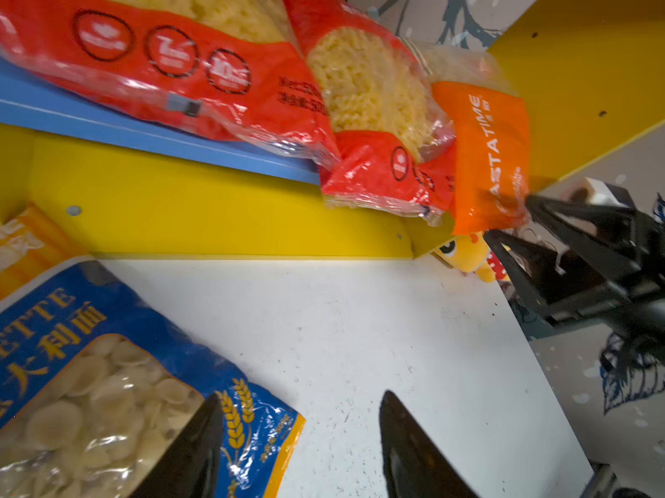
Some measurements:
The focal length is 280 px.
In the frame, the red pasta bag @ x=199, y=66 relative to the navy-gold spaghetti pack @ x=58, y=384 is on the right.
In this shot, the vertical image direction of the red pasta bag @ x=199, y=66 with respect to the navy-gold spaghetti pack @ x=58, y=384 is up.
